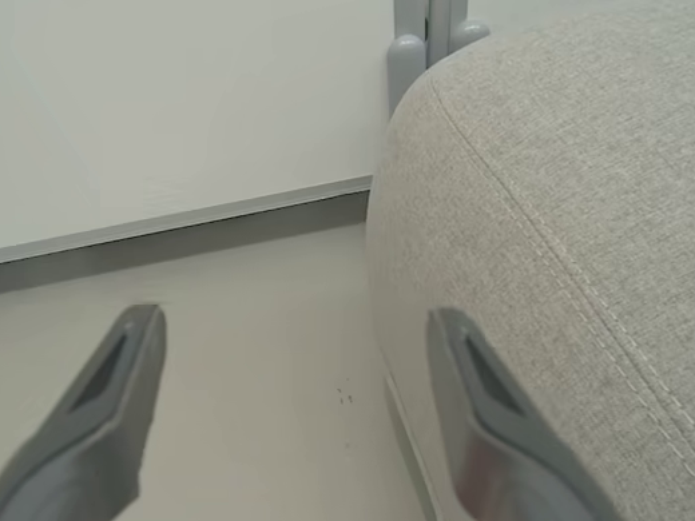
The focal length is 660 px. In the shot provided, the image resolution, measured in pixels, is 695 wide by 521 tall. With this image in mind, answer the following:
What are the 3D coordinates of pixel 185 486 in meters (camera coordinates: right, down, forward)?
(-0.155, 0.217, 0.595)

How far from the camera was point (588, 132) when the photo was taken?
12.82 inches

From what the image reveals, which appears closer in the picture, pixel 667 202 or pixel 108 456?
pixel 108 456

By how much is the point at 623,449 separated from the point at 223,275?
2.148 ft

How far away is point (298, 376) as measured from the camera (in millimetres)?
695

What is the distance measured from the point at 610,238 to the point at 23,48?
0.602 m

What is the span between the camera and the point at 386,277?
0.445 meters

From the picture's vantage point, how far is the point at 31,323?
786mm

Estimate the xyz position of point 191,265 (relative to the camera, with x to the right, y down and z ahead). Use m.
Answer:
(-0.207, 0.005, 0.853)

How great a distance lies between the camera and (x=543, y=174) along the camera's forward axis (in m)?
0.321

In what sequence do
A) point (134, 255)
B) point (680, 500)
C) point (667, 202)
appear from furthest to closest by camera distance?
point (134, 255), point (667, 202), point (680, 500)

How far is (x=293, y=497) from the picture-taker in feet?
1.906

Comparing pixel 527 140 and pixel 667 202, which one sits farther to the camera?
pixel 527 140

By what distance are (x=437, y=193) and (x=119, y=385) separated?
304mm

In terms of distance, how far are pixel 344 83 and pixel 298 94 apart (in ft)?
0.170

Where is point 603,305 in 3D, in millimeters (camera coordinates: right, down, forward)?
(98, 18, 260)

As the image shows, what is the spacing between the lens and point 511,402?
8.8 centimetres

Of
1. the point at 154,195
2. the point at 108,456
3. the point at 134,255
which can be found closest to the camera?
the point at 108,456

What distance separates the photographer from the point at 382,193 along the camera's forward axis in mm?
458

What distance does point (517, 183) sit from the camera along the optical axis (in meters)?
0.328

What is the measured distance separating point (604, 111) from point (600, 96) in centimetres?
1.4

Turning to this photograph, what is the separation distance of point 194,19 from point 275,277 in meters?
0.315

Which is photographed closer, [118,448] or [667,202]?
[118,448]
